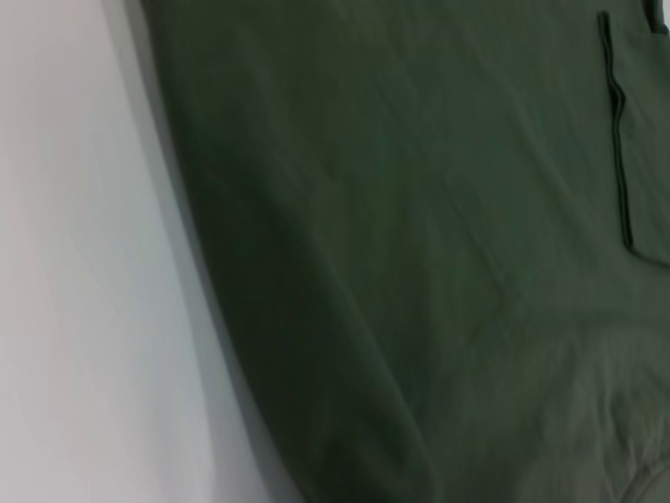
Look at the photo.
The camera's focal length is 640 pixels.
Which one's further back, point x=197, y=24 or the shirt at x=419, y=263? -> The shirt at x=419, y=263
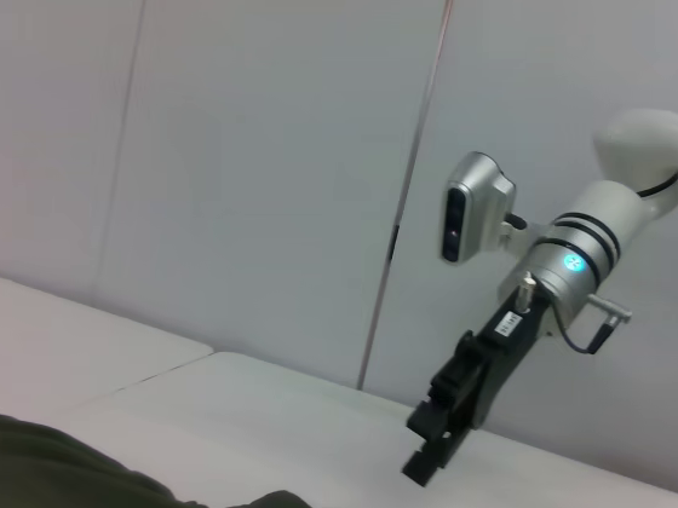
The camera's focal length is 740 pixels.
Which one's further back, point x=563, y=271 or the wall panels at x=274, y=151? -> The wall panels at x=274, y=151
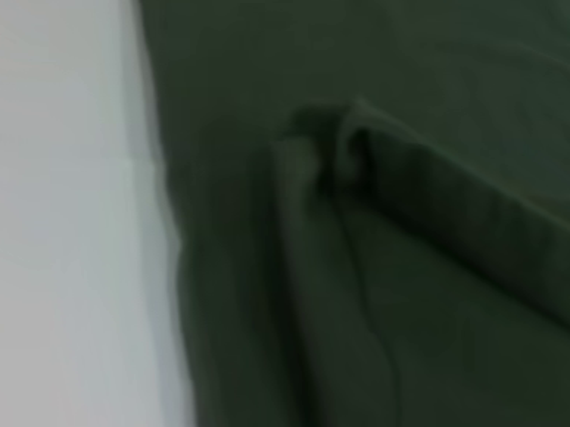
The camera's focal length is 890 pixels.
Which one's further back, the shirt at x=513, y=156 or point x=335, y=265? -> The shirt at x=513, y=156
